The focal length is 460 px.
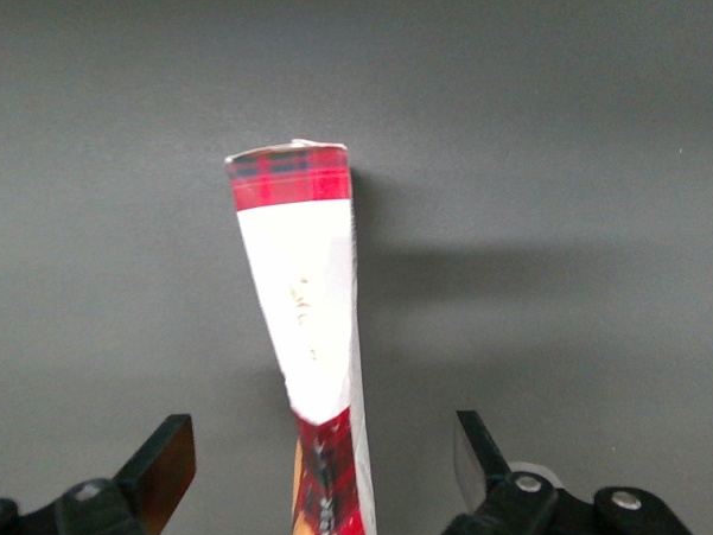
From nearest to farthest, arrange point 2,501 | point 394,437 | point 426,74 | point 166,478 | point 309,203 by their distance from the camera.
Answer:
point 2,501 < point 166,478 < point 309,203 < point 426,74 < point 394,437

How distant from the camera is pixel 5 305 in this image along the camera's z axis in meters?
0.26

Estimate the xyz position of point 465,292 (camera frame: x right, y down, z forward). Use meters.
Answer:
(0.061, 0.014, 0.258)

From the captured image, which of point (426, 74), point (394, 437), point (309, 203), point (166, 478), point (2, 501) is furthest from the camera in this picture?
point (394, 437)

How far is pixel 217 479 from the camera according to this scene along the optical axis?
276 mm

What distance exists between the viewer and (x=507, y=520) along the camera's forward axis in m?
0.09

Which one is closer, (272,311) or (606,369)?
(272,311)

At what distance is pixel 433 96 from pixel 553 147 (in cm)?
7.0

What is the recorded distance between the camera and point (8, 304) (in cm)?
26.4

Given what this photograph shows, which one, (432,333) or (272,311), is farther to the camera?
(432,333)

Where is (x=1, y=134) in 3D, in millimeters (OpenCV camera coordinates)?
(-195, -73, 251)

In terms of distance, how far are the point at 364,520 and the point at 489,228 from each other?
159mm

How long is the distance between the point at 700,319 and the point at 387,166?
0.642ft

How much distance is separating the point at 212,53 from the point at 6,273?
0.563 ft

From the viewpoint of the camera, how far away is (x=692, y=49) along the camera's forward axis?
240 mm

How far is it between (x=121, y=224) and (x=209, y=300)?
0.212 ft

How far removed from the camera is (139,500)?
112mm

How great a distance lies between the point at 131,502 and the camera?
0.11m

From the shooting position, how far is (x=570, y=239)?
0.830 ft

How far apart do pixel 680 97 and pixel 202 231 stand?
26.6 centimetres

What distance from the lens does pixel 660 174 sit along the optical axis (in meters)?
0.25

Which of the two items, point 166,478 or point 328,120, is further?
point 328,120

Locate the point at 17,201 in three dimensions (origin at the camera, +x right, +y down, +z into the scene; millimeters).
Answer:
(-190, -37, 256)
